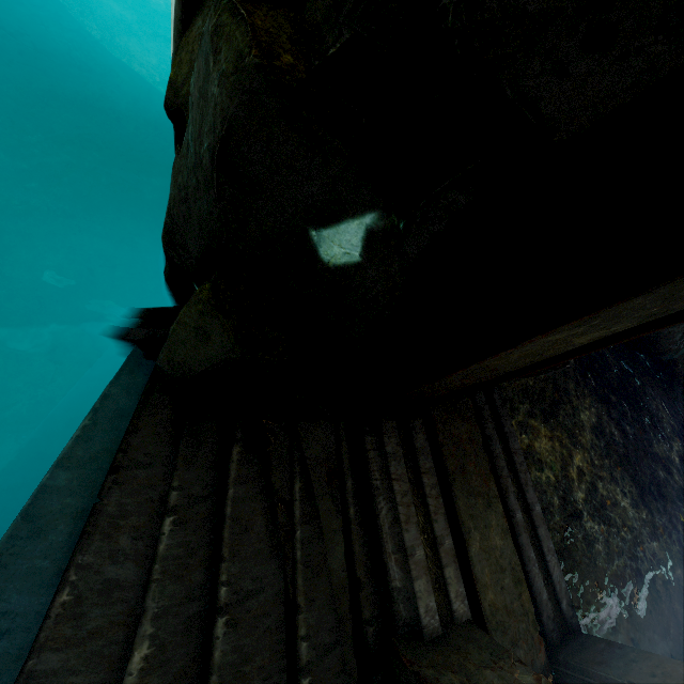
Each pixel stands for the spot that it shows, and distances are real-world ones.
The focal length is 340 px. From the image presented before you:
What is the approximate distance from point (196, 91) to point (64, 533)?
386 centimetres

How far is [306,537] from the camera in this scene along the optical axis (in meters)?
3.00

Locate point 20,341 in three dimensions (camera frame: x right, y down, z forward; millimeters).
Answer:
(-3734, -6, 3977)

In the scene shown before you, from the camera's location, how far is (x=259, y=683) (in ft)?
8.88

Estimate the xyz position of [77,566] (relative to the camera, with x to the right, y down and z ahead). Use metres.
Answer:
(-2.24, 1.91, 2.90)

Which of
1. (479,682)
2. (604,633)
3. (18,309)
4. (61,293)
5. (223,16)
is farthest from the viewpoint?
(61,293)

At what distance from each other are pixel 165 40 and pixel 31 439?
7.98 m

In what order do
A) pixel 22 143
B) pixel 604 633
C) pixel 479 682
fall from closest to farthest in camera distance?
pixel 479 682, pixel 604 633, pixel 22 143

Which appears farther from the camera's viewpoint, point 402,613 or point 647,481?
point 647,481

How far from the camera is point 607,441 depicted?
477 cm

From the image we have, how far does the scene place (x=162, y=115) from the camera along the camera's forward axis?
6223mm

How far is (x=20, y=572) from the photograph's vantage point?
291 cm

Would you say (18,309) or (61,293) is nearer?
(18,309)

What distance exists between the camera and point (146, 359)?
13.1 ft

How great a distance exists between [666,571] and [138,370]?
268 inches

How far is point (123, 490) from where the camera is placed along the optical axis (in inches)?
127

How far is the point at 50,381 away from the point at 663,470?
8.52m

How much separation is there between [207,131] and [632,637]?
5941mm

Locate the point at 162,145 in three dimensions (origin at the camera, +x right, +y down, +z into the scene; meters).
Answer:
(-3.13, -3.43, 5.98)

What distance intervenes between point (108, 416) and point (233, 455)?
151 centimetres

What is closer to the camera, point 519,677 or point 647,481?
point 519,677

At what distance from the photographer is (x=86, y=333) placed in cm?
432

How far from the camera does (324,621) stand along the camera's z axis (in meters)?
2.81
